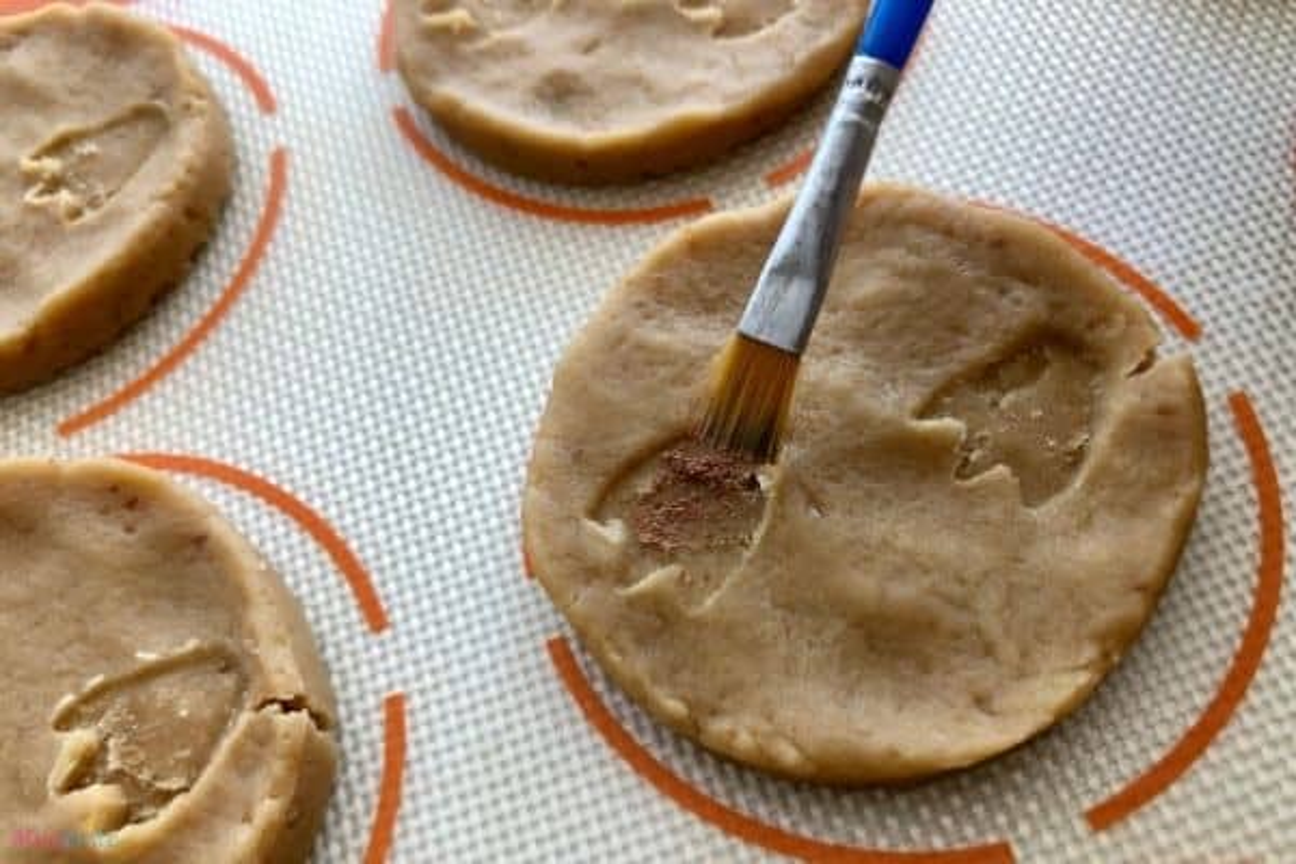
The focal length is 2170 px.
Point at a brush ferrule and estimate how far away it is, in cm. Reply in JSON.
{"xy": [819, 212], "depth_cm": 19.6}
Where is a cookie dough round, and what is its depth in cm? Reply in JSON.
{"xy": [875, 493], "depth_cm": 20.4}
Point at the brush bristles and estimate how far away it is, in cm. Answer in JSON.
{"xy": [750, 398], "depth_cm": 20.2}
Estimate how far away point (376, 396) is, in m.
0.23
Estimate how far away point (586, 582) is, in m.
0.20
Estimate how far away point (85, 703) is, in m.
0.20
